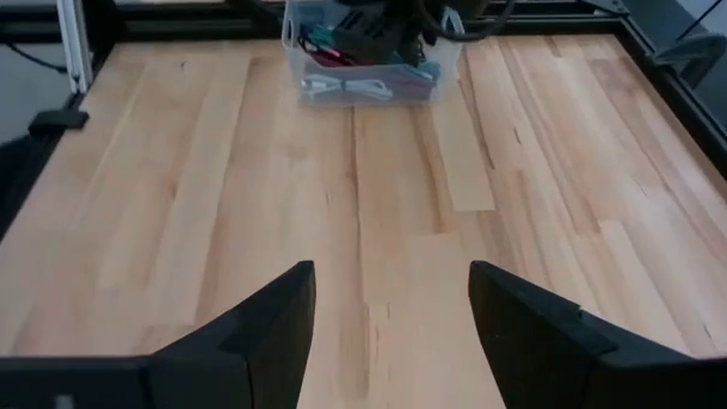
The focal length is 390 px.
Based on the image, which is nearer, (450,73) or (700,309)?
(700,309)

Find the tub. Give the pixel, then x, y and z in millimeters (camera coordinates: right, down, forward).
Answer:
(371, 81), at (9, -142, 450)

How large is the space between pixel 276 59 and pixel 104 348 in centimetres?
39.2

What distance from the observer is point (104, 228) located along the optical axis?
0.37 metres

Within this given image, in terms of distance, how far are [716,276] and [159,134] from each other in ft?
1.88

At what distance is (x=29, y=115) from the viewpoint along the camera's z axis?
0.46 metres

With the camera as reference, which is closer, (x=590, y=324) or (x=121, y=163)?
(x=590, y=324)

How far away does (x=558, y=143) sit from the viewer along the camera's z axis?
435 mm

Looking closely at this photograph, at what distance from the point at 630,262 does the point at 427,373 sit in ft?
0.70

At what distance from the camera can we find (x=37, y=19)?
55.0 centimetres

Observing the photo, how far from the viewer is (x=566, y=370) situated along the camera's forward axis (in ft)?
0.21

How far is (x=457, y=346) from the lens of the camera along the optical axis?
304 mm

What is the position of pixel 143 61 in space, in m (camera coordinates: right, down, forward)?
(-0.296, -0.193, 0.520)

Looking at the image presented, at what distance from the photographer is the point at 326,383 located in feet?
0.94

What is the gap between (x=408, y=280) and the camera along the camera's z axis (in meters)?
0.34

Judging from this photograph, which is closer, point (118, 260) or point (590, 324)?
point (590, 324)

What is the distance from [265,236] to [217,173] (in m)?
0.10

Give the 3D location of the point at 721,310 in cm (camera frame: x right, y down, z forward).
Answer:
(30.1, 8.9, 32.3)
